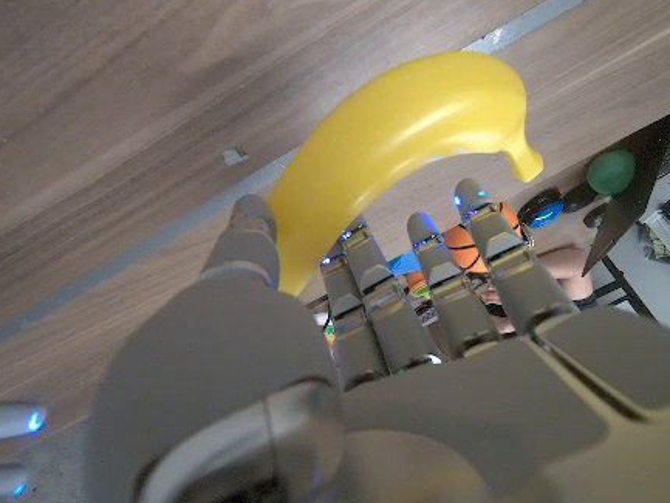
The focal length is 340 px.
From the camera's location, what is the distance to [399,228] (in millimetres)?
449

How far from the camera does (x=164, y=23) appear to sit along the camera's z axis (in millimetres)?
192

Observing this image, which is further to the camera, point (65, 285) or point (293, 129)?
point (65, 285)

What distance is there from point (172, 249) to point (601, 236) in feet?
2.634

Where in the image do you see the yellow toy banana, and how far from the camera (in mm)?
[386, 129], 119 mm

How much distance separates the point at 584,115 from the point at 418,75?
0.394 m

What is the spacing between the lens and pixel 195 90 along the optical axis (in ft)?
0.731

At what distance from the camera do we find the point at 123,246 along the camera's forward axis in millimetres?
300

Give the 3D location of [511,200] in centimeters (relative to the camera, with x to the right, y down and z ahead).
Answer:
(31.7, -8.3, 60.7)

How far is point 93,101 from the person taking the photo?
0.208m

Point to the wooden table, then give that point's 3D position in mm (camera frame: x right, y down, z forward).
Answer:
[37, 121], at (-166, -66, 206)

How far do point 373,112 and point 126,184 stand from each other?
0.694ft

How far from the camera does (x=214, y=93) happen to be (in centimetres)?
22.8

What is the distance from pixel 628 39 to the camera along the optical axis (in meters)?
0.326

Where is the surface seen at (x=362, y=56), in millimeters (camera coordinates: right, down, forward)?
(20, -122, 244)

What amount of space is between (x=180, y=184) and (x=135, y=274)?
0.381 feet

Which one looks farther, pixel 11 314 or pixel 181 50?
pixel 11 314

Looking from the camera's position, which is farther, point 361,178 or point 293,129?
point 293,129

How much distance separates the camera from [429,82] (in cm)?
11.9
